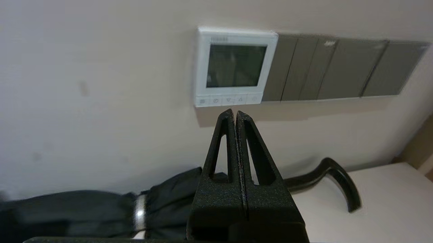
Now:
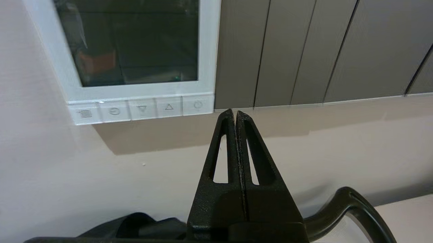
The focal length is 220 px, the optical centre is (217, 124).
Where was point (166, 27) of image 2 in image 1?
[249, 61]
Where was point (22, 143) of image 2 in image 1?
[158, 117]
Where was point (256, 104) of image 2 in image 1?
[282, 99]
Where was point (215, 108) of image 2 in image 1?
[262, 101]
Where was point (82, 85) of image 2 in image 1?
[206, 87]
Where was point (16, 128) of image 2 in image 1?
[159, 108]
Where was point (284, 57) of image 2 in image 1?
[298, 75]
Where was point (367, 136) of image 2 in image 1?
[341, 122]
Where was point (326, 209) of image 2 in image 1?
[315, 170]
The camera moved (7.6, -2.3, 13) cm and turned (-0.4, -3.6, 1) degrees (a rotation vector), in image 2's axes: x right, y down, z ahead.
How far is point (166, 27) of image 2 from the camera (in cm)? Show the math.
In image 1: (249, 61)
Lens distortion: small
Without the rotation = (249, 61) rotated by (0.4, 3.6, -1) degrees = (262, 58)
Shift in x = 262 - 166 = 96 px
Pixels from centre = 262 - 217 = 45 px
Depth = (focal length · move right - pixels from centre · move ahead) / shift = (220 · 7.6 - 45 · 13) / 96 = (1672 - 585) / 96 = 1087 / 96 = 11.3 cm
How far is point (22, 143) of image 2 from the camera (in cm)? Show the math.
In image 1: (158, 117)
Lens distortion: small
Without the rotation = (158, 117) rotated by (0.4, 3.6, -1) degrees = (172, 116)
Shift in x = 172 - 22 = 150 px
Pixels from centre = 172 - 217 = -45 px
Depth = (focal length · move right - pixels from centre · move ahead) / shift = (220 · 7.6 - (-45) · 13) / 150 = (1672 - (-585)) / 150 = 2257 / 150 = 15.0 cm
